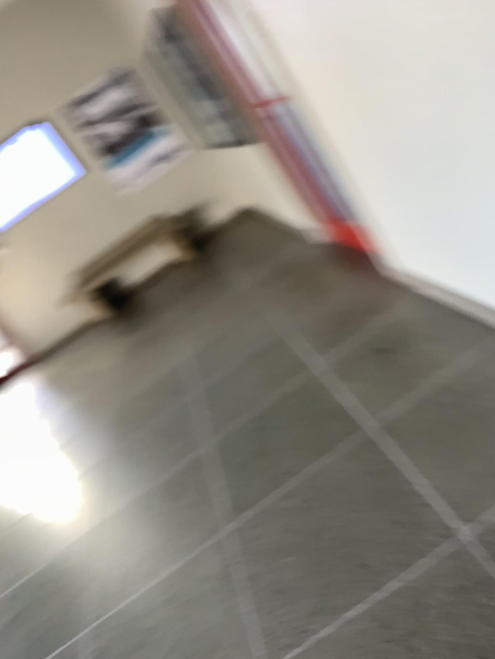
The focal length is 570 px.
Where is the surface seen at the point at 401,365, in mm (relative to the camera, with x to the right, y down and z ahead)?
(655, 152, 2431)

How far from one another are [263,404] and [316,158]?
50.8 inches

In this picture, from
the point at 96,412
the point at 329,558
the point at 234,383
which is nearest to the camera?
the point at 329,558

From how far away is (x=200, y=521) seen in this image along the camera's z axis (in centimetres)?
239

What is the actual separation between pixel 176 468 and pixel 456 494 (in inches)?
60.9

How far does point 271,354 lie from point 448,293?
1.12 meters

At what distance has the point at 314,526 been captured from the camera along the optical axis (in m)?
1.97

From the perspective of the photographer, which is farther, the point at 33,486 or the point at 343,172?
the point at 33,486

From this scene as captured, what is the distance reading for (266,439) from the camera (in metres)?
2.59

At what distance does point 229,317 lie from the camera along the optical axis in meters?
4.23

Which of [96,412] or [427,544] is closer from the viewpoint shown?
[427,544]

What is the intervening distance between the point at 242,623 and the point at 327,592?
31 cm

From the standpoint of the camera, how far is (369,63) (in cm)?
179

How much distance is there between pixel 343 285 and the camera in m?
3.49

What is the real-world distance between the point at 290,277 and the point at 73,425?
2022 mm

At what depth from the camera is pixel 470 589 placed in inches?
57.4

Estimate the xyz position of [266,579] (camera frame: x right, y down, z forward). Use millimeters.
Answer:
(63, 832, 1901)

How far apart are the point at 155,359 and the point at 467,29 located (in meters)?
3.55

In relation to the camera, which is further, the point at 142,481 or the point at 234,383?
the point at 234,383

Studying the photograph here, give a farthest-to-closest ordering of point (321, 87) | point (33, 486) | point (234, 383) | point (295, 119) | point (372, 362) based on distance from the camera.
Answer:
point (33, 486) > point (234, 383) > point (295, 119) > point (372, 362) > point (321, 87)

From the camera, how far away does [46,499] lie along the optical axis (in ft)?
11.5

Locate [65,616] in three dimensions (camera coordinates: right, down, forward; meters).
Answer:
(-0.78, 1.22, 2.44)

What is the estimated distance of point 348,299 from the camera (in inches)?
129
